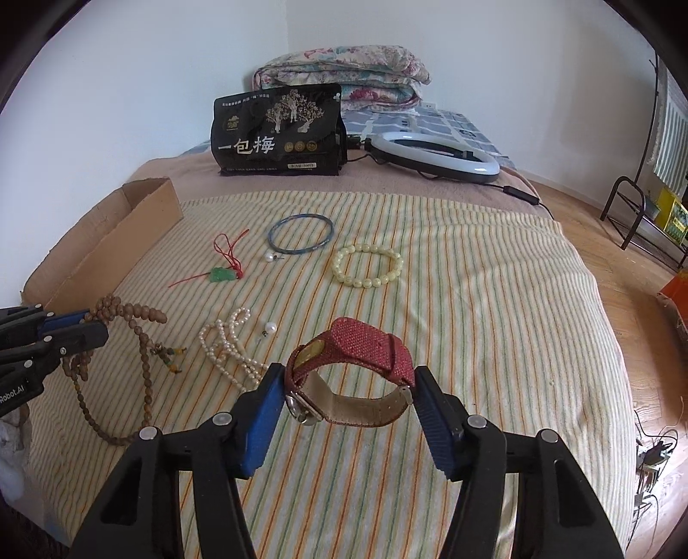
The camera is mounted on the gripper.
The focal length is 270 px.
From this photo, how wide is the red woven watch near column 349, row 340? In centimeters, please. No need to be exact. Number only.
5
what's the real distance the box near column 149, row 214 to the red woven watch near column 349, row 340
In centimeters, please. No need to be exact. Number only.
31
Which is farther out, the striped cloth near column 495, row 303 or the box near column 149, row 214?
box
